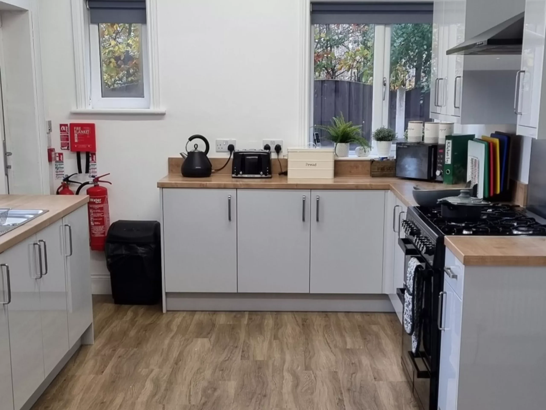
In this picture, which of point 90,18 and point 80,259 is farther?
point 90,18

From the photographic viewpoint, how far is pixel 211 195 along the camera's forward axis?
373cm

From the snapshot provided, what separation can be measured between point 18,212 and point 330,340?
1.88 m

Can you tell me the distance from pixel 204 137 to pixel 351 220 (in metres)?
1.18

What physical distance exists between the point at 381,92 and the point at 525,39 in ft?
6.55

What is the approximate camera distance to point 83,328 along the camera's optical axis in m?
3.19

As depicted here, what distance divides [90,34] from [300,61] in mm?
1518

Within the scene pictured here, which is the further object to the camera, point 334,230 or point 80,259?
point 334,230

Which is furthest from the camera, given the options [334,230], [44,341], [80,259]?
[334,230]

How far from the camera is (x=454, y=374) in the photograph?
2.13 metres

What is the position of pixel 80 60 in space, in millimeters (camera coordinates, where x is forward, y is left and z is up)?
(4031, 1343, 1003)

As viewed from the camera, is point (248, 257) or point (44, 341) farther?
point (248, 257)

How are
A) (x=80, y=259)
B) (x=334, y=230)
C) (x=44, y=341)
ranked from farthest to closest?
(x=334, y=230), (x=80, y=259), (x=44, y=341)

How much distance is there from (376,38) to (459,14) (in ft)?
3.82

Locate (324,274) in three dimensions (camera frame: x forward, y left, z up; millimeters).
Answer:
(3814, -342, -457)

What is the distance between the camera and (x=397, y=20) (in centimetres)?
410

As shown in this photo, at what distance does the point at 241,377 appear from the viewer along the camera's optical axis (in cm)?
302

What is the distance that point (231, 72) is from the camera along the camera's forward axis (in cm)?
407

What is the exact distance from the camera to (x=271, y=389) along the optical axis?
114 inches

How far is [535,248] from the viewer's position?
2078 mm

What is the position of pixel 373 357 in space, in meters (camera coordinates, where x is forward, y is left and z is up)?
(3.22, -0.56, -0.85)

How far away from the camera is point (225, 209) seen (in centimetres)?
374

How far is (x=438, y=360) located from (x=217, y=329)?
1656 millimetres
